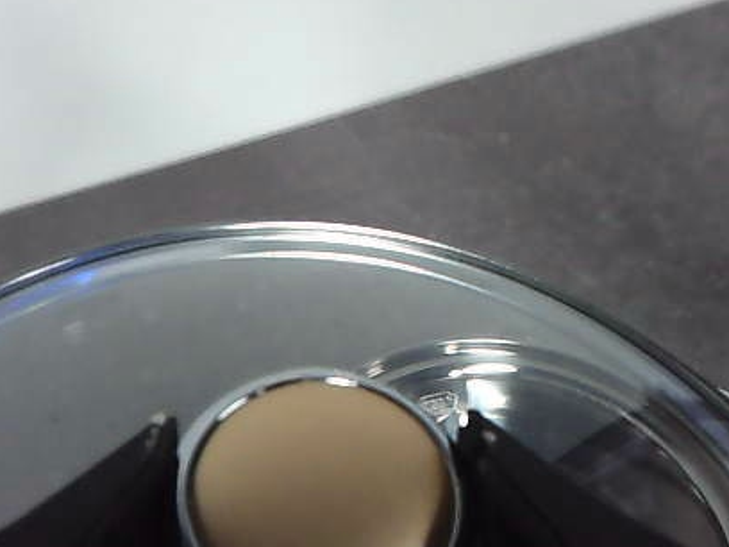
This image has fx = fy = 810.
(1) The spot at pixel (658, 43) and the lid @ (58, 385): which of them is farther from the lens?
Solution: the spot at pixel (658, 43)
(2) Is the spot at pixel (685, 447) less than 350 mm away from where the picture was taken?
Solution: yes
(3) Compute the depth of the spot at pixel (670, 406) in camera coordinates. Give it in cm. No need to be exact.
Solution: 19 cm
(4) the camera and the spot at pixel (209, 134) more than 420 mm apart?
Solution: yes
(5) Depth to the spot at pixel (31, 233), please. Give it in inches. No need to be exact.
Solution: 30 in
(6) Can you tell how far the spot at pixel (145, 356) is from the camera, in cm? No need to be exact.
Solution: 19 cm
